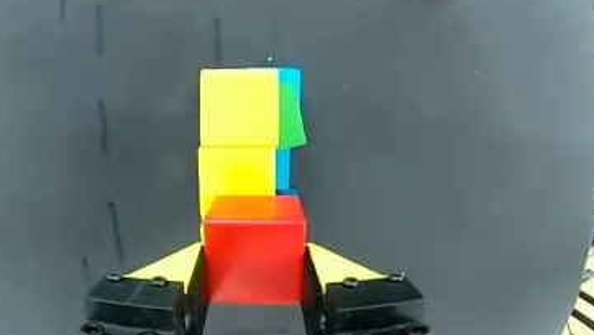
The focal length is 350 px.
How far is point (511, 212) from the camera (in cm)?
21.8
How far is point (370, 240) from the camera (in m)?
0.221
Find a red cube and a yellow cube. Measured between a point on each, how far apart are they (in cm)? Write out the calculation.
Red cube: pixel (255, 234), depth: about 10.1 cm
Yellow cube: pixel (240, 97), depth: about 13.3 cm
Difference in the image plane: about 4.3 cm
Depth difference = 13.3 - 10.1 = 3.2 cm
Total distance = sqrt(difference in the image plane^2 + depth difference^2) = sqrt(4.3^2 + 3.2^2) = 5.4 cm
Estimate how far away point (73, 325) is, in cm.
22.7
